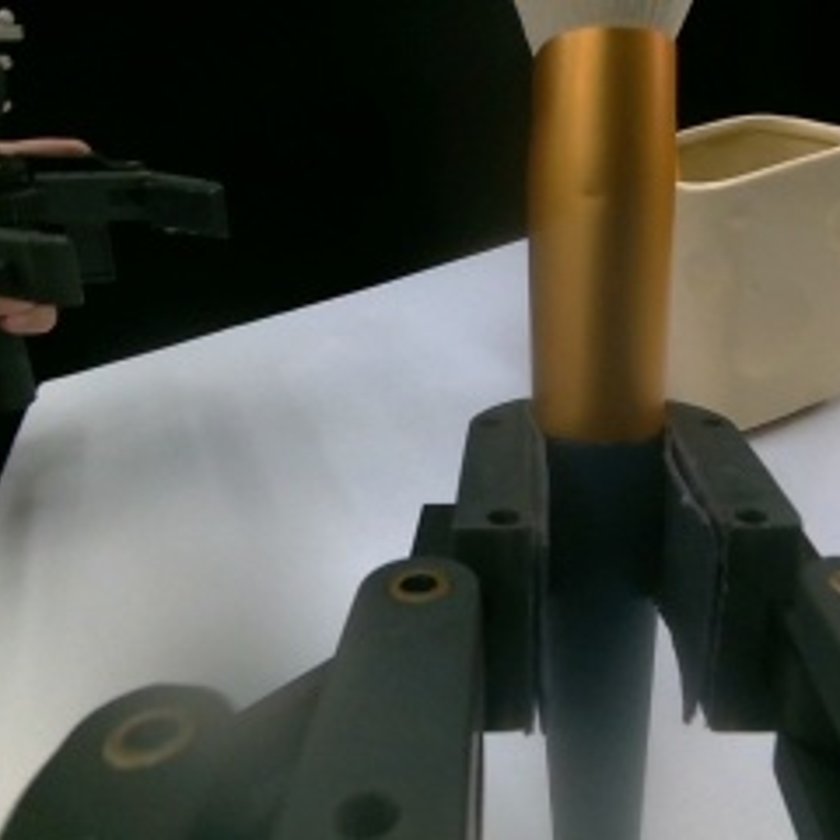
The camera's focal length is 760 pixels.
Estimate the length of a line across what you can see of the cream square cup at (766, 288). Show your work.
True size ≈ 12.7 cm
Endpoints: (761, 422), (774, 118)
Apparent size = sqrt((774 - 761)^2 + (422 - 118)^2) = 304 px
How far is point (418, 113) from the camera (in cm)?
80.2
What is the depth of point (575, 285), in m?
0.08
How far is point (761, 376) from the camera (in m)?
0.30
